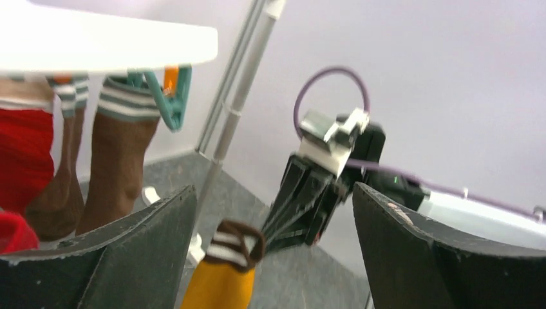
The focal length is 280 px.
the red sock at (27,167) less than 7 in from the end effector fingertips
No

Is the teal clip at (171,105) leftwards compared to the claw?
Yes

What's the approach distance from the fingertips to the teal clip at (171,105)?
3.4 in

